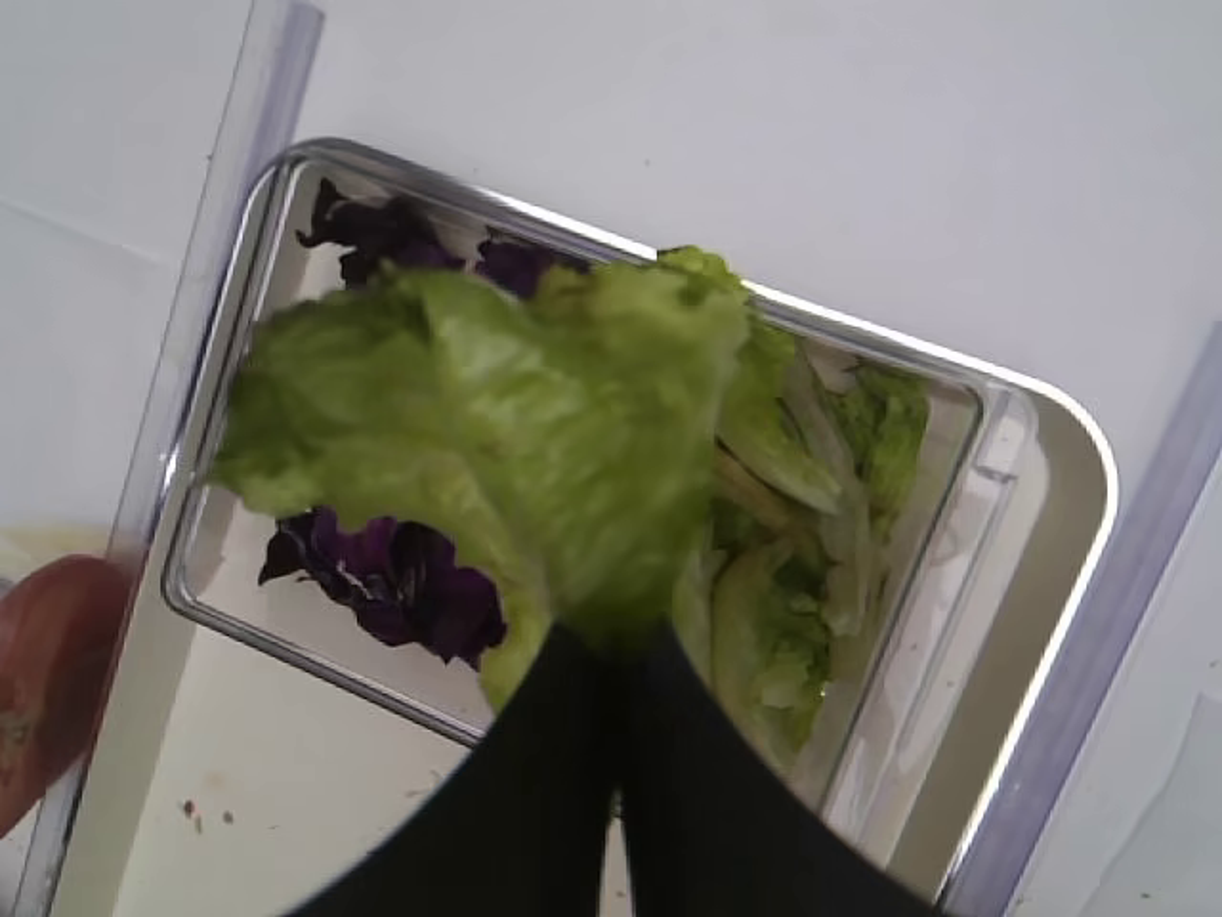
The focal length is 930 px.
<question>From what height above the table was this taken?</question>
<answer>Approximately 0.277m</answer>
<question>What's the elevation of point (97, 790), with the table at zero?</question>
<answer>Approximately 0.018m</answer>
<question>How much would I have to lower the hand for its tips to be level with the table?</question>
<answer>Approximately 0.163m</answer>
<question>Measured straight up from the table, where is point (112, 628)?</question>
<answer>Approximately 0.018m</answer>
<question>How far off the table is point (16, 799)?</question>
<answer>Approximately 0.045m</answer>
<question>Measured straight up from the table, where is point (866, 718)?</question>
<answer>Approximately 0.049m</answer>
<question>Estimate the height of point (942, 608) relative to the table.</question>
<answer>Approximately 0.048m</answer>
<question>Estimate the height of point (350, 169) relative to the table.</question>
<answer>Approximately 0.030m</answer>
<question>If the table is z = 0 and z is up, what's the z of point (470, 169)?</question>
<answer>Approximately 0.000m</answer>
